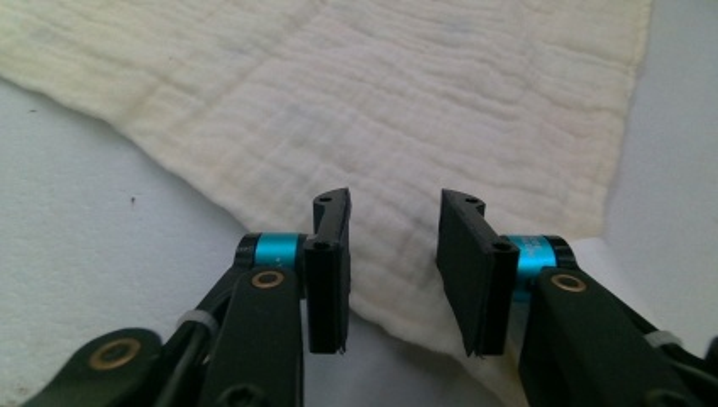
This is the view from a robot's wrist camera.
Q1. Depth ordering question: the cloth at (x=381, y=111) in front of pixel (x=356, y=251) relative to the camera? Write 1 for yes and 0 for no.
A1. 0

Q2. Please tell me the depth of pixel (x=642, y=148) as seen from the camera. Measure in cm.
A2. Approximately 13.9 cm.

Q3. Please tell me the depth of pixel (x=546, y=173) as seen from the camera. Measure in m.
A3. The depth is 0.131 m.

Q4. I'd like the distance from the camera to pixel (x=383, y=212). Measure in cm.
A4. Pixel (x=383, y=212) sits about 12.1 cm away.

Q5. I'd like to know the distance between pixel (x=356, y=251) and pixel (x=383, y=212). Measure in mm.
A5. Roughly 16 mm in a straight line.

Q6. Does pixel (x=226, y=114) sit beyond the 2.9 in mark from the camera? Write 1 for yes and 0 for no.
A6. 1

